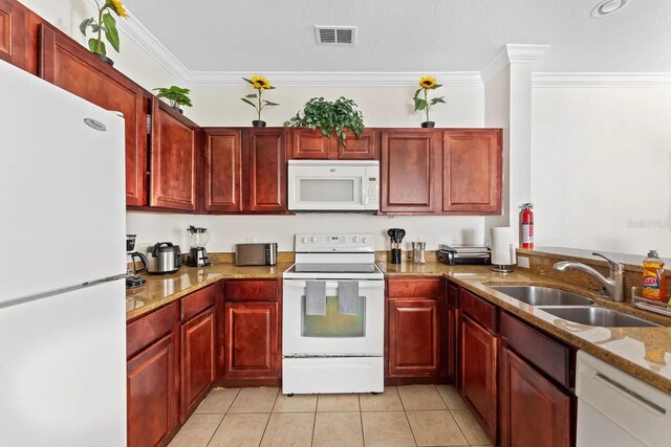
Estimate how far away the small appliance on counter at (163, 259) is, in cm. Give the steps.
Opposite edges: (146, 256), (181, 256)
Real size ≈ 25.0 cm
Apparent size = 181 - 146 = 35 px
Focal length ≈ 320 px
Distance = focal length · real size / apparent size = 320 · 25.0 / 35 = 228.6 cm
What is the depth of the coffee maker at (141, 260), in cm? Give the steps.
Opposite edges: (136, 234), (136, 287)
Real size ≈ 31.7 cm
Apparent size = 287 - 234 = 53 px
Distance = focal length · real size / apparent size = 320 · 31.7 / 53 = 191.4 cm
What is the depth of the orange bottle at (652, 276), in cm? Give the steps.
Opposite edges: (654, 250), (654, 301)
Real size ≈ 22.2 cm
Apparent size = 301 - 250 = 51 px
Distance = focal length · real size / apparent size = 320 · 22.2 / 51 = 139.3 cm
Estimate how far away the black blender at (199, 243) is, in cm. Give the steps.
Opposite edges: (198, 227), (198, 267)
Real size ≈ 35.2 cm
Apparent size = 267 - 227 = 40 px
Distance = focal length · real size / apparent size = 320 · 35.2 / 40 = 281.6 cm
